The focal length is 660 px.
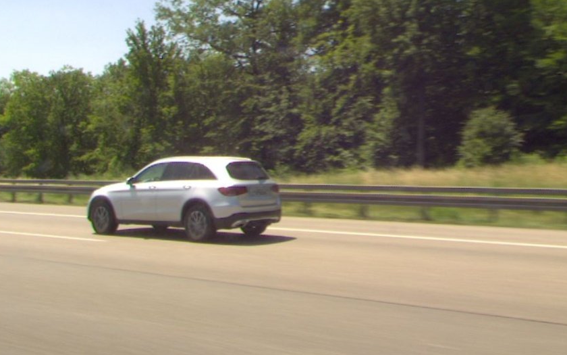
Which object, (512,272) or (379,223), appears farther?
(379,223)

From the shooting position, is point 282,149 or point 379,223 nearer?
point 379,223

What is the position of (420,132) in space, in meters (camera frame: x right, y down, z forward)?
(8.43, -2.62, 40.07)

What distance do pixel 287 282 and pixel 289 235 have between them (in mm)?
5182

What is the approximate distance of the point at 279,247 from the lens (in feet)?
41.3

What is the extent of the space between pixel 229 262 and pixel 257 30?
1945 inches

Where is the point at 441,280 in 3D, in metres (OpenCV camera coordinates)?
(2.12, 1.33, 8.75)

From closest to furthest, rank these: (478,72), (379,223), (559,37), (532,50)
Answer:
1. (379,223)
2. (559,37)
3. (532,50)
4. (478,72)

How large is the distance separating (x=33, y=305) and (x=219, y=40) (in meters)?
55.1

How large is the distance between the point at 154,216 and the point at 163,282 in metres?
5.32

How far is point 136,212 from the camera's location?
14388 mm

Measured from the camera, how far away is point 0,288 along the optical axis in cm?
853

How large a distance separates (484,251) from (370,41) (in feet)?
101

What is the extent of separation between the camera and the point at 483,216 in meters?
19.9

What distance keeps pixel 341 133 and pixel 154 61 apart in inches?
1275

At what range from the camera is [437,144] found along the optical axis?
40503 millimetres

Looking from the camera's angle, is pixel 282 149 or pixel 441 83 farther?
pixel 282 149

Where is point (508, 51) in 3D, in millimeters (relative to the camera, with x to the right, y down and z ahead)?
(13706, -7337, 38994)

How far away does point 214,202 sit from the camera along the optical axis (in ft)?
42.6

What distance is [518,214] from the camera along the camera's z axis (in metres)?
19.7

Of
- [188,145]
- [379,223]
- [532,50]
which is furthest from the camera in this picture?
[188,145]

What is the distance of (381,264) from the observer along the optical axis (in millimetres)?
10235

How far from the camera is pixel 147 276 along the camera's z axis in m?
9.45
